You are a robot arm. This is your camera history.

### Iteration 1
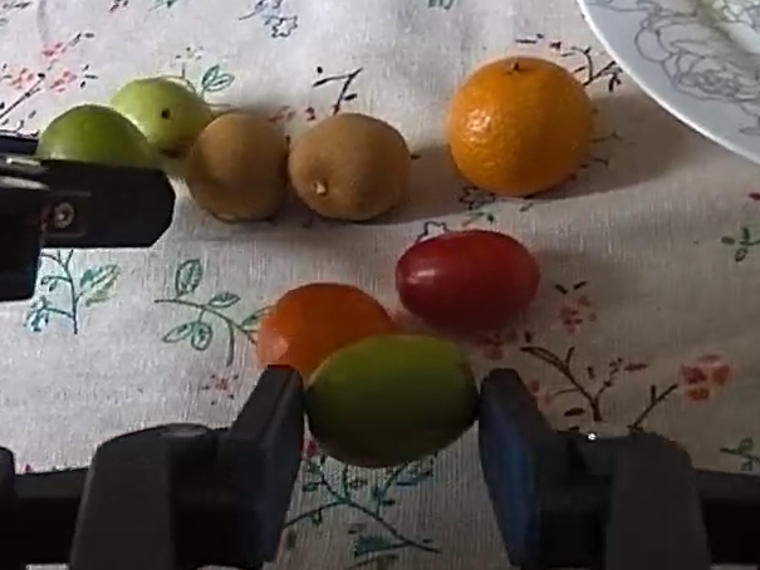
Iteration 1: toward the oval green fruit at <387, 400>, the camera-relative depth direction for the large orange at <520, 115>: closer
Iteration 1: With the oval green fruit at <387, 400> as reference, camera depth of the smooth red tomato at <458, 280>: farther.

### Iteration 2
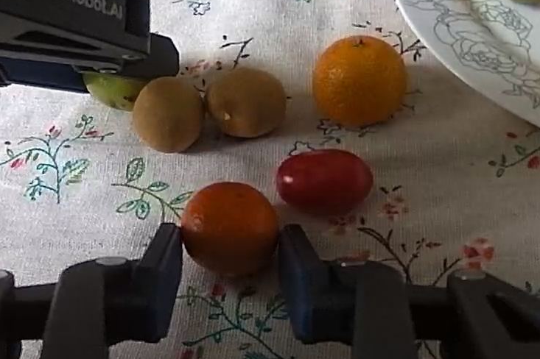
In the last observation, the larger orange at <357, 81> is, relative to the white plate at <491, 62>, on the left.
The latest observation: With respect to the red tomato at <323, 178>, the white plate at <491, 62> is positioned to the right in the frame.
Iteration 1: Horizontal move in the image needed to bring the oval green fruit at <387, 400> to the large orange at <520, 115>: right.
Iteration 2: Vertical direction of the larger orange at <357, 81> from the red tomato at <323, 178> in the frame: up
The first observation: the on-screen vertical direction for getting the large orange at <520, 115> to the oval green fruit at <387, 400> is down
